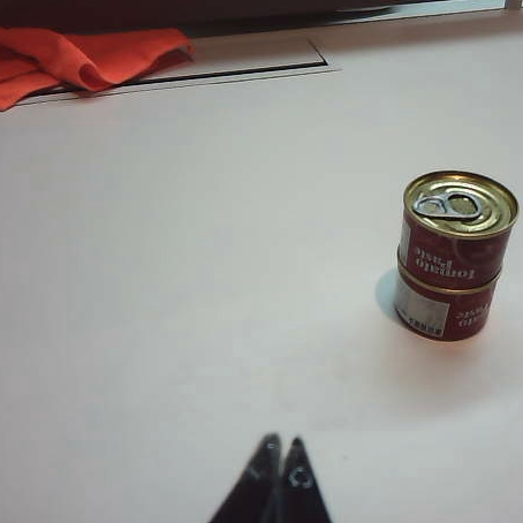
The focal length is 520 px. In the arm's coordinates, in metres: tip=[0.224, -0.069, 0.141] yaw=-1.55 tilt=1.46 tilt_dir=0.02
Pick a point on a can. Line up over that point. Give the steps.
Can: pixel (459, 218)
Spot straight below the gripper: below the picture
Gap right in the picture ~ 0.064 m
Gap up in the picture ~ 0.152 m
Picture right, in the arm's axes = (cos(yaw), sin(yaw)) = (cos(-1.55), sin(-1.55)) = (0.021, -1.000)
Picture up, in the arm's axes = (-sin(yaw), cos(yaw)) = (1.000, 0.021)
Move = gap right * picture right + gap up * picture up = 0.064 * (0.021, -1.000) + 0.152 * (1.000, 0.021) = (0.153, -0.061) m
Target = tip + move = (0.224, -0.069) + (0.153, -0.061) = (0.377, -0.130) m
Length of the move = sqrt(0.153**2 + (-0.061)**2) = 0.165 m
Already lined up (within 0.02 m)? 0.165 >= 0.02, so no
